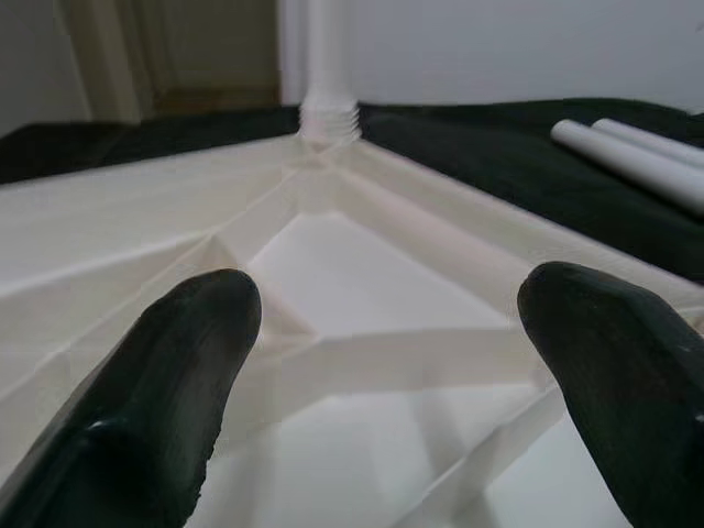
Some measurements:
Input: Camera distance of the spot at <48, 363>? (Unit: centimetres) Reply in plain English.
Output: Close to 17.6 cm.
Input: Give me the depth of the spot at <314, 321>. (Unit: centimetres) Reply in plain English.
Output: Looks like 22.1 cm.
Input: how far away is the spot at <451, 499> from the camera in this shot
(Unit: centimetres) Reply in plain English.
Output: About 14.8 cm from the camera.
